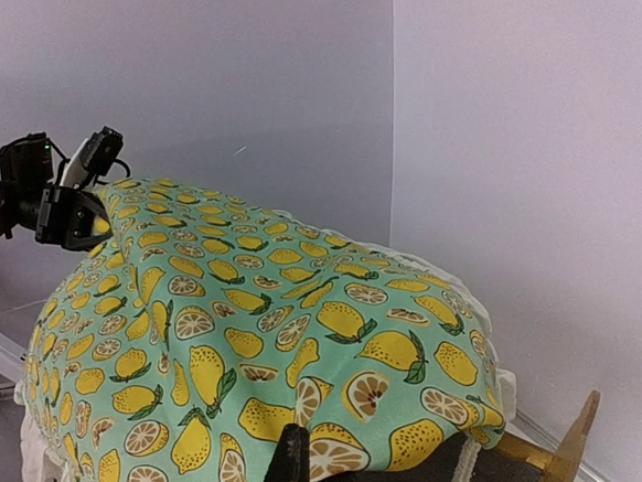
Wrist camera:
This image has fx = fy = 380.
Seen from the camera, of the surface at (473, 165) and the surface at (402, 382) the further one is the surface at (473, 165).
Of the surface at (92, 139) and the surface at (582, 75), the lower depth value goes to the surface at (92, 139).
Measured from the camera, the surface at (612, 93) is 39.3 cm away.
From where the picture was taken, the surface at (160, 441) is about 10.8 cm away.
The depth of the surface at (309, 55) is 71.5 cm.
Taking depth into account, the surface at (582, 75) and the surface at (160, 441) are 62.2 cm apart.
